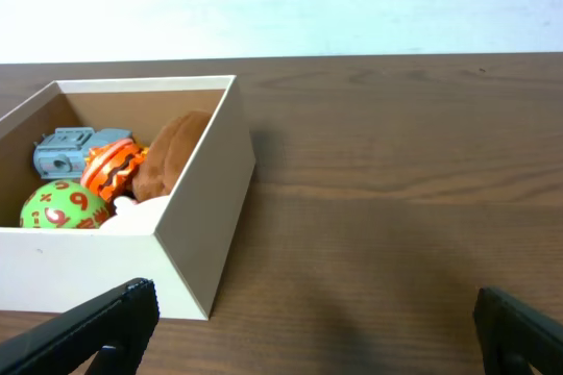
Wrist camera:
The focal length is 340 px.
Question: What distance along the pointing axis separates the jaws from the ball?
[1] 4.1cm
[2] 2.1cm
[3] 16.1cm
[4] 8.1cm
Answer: 3

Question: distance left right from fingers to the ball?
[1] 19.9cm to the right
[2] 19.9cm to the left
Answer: 2

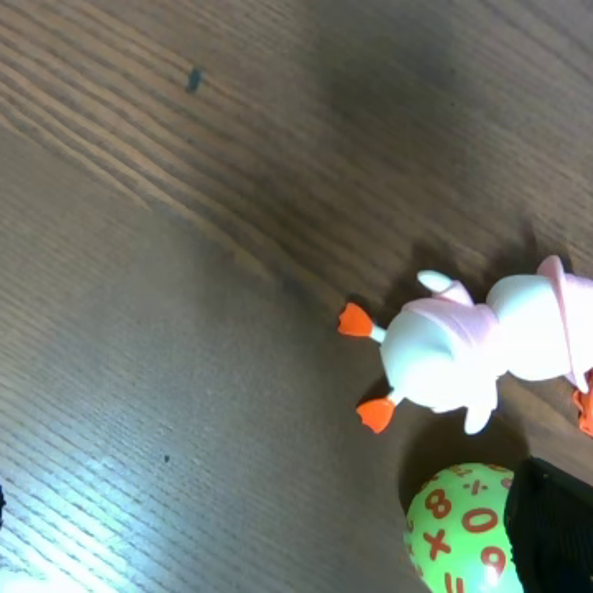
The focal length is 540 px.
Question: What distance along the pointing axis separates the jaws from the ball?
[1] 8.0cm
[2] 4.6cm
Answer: 1

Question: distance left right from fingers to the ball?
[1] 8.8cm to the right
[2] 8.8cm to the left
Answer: 1

